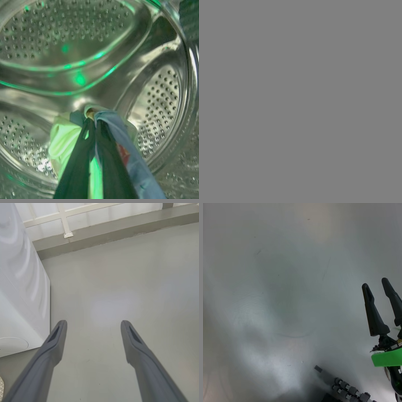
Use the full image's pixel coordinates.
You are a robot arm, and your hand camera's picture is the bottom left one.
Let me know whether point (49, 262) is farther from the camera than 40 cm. Yes
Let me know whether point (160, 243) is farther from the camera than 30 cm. Yes
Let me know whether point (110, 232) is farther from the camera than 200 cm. No
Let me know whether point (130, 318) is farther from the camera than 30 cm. Yes
